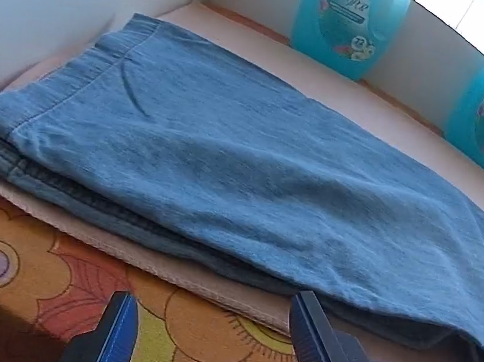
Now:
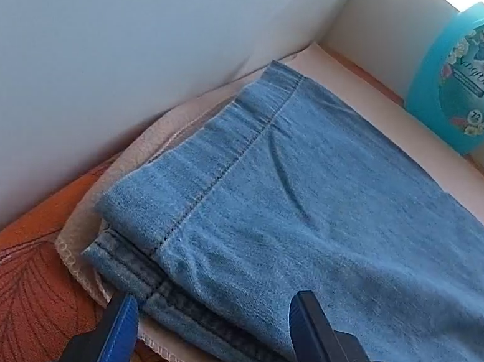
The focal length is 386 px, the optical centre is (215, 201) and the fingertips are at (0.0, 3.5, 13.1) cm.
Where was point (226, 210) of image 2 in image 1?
[73, 113]
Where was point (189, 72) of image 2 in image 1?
[58, 29]
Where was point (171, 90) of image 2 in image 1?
[42, 43]
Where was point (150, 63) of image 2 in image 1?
[13, 21]
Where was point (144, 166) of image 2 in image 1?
[12, 92]
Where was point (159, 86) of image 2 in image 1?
[29, 39]
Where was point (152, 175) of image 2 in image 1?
[14, 94]
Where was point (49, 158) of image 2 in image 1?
out of view
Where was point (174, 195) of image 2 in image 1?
[29, 104]
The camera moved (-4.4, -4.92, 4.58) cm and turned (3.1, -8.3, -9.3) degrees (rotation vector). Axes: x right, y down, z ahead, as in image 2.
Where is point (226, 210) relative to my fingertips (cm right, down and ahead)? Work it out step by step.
Same point in image 1: (73, 113)
Lens distortion: too large to triangulate
Estimated depth ≈ 16.5 cm
Right of the camera = (x - centre x) × depth / focal length = (226 - 215) × 16.5 / 386 = 0.5 cm
Down from the camera = (y - centre y) × depth / focal length = (210 - 201) × 16.5 / 386 = 0.4 cm
Offset = (right, down, depth) - fingertips = (0.5, 0.4, 16.5) - (0.0, 3.5, 13.1) = (0.5, -3.1, 3.4) cm
Between the fingers? no
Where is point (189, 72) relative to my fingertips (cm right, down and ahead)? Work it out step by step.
Same point in image 1: (58, 29)
Lens distortion: too large to triangulate
Estimated depth ≈ 21.3 cm
Right of the camera ≈ -1.5 cm
Down from the camera ≈ -7.4 cm
Offset = (right, down, depth) - fingertips = (-1.5, -7.4, 21.3) - (0.0, 3.5, 13.1) = (-1.5, -10.9, 8.2) cm
Between the fingers? no
